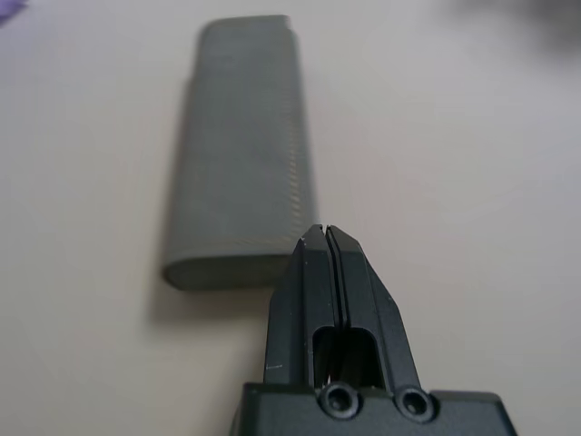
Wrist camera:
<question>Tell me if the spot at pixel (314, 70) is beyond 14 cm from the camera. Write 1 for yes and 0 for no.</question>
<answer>1</answer>
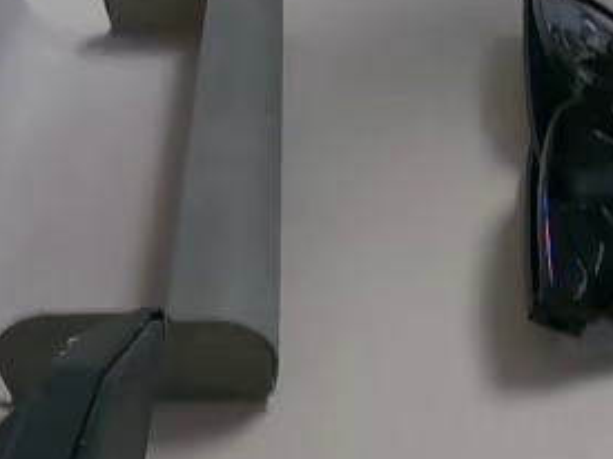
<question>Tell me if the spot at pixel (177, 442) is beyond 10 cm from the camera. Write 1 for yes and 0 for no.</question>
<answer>1</answer>
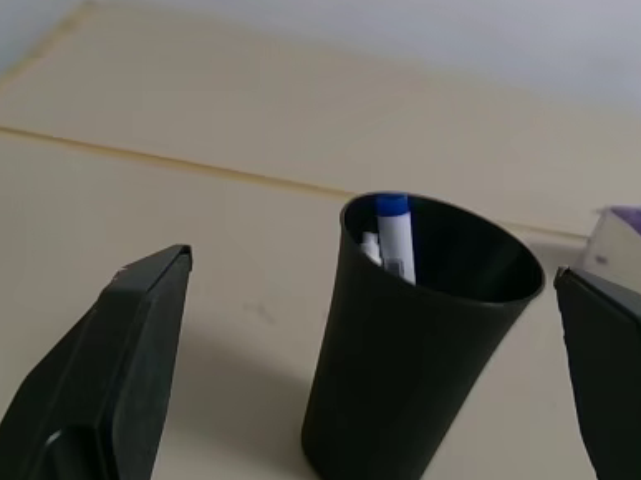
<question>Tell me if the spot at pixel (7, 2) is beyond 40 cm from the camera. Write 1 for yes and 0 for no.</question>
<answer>1</answer>
